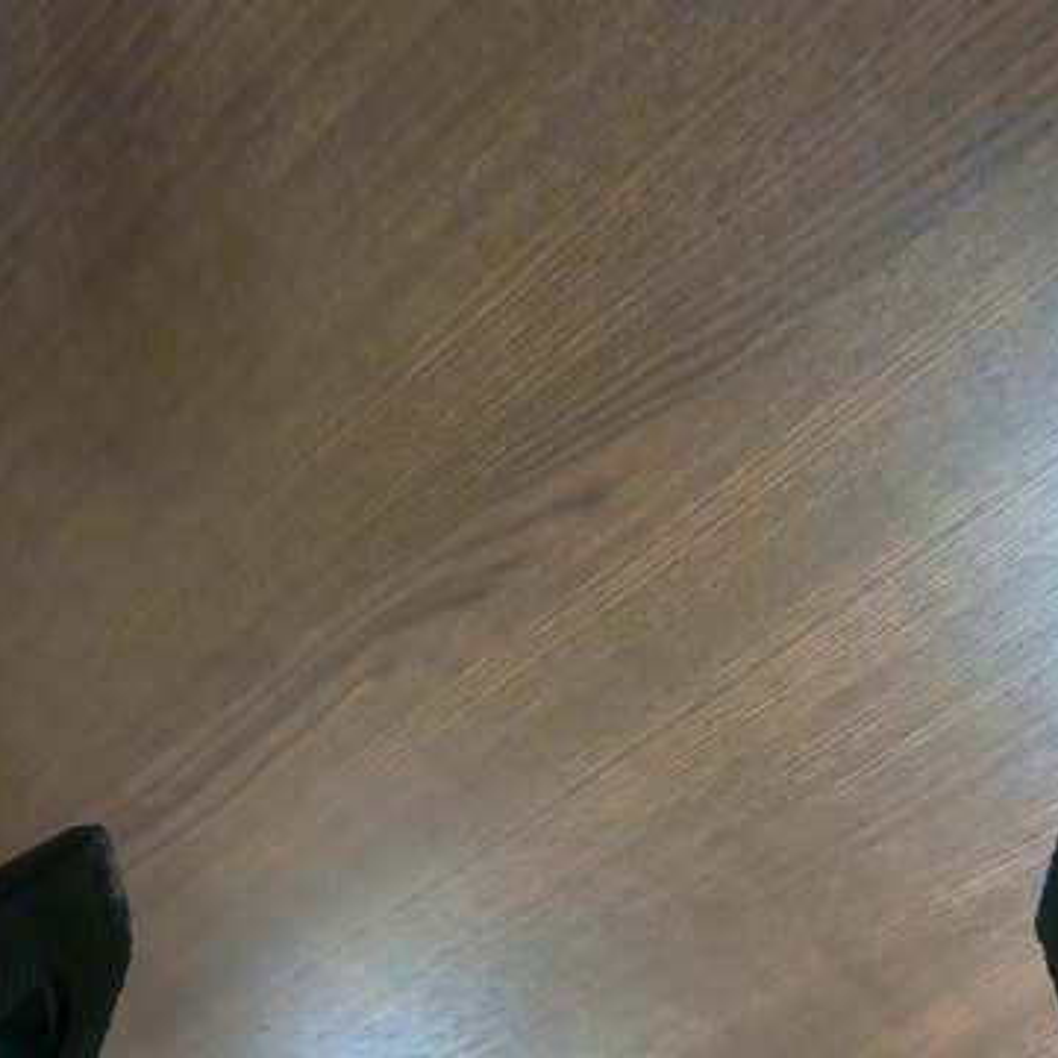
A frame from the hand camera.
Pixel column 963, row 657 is 0.0 inches above the table.
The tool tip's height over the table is 8.0 inches.
